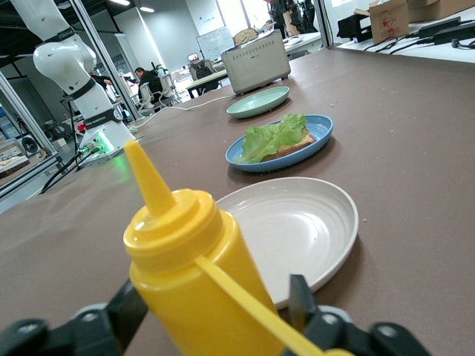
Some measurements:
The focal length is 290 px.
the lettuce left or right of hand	Right.
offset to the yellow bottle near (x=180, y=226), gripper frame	0 in left / 2 in up / 2 in back.
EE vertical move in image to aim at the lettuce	Up.
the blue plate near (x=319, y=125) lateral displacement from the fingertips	6 in right.
